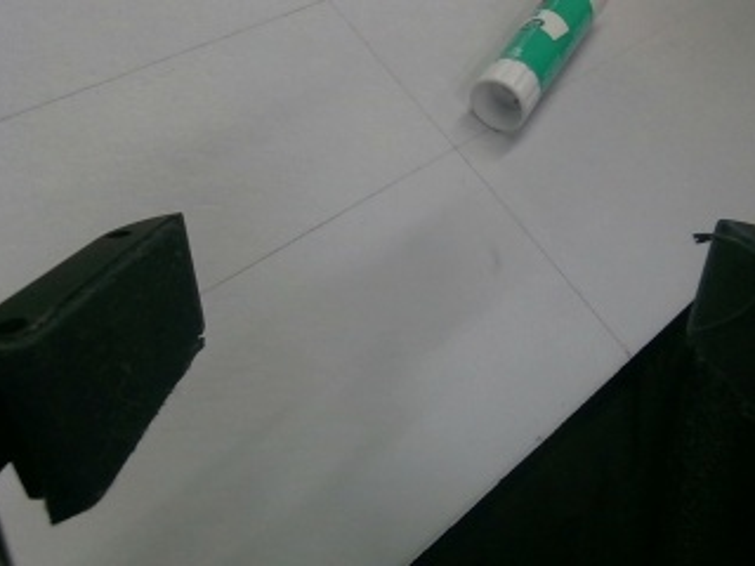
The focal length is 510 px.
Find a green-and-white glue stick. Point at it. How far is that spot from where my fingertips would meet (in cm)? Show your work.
Where the fingertips would meet: pixel (433, 261), depth ~ 10.8 cm
Green-and-white glue stick: pixel (515, 79), depth ~ 19.9 cm
Forward = object depth - fingertip depth = 19.9 - 10.8 = 9.1 cm
Right of the fingertips ~ 3.6 cm
Down from the fingertips ~ -7.5 cm
Straight-line distance = sqrt(forward**2 + right**2 + down**2) = sqrt(9.1**2 + 3.6**2 + (-7.5)**2) = 12.3 cm
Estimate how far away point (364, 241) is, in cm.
18.7
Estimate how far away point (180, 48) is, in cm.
20.2
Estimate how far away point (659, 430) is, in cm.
22.3
